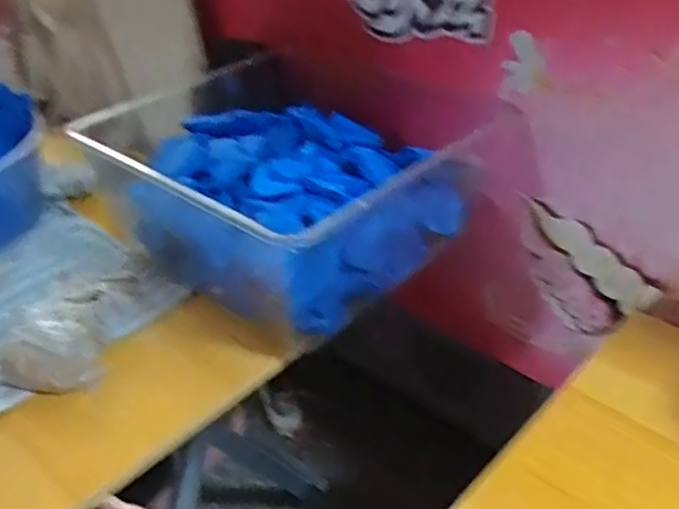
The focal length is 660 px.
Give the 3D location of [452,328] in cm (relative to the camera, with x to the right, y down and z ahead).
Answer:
(20.4, 13.4, 119.2)

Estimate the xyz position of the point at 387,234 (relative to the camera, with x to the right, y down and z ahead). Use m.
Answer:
(0.042, -0.018, 0.575)

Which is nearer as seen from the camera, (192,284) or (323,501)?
(192,284)

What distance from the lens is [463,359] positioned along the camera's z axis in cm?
115.8

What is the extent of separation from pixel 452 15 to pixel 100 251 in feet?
1.531

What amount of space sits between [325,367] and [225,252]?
59.7 centimetres

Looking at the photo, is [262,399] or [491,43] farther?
[262,399]

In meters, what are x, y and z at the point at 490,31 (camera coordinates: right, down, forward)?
(0.155, -0.231, 0.680)

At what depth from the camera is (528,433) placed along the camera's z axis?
1.755 feet

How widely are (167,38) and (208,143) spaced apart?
0.458 metres

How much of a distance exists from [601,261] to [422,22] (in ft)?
1.071

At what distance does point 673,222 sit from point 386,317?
64.7 cm

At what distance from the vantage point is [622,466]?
532 mm

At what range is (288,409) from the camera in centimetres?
118.0

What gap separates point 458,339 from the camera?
1170 millimetres

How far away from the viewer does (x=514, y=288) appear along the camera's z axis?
82.3cm

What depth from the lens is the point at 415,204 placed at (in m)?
0.598

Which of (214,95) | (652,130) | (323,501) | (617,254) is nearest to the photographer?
(652,130)

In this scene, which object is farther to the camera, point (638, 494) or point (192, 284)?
point (192, 284)

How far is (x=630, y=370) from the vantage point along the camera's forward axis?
58.8 centimetres

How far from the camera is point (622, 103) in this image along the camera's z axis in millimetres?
602

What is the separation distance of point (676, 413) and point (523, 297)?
0.278 metres

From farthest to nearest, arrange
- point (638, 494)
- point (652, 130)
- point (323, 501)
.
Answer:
point (323, 501) → point (652, 130) → point (638, 494)
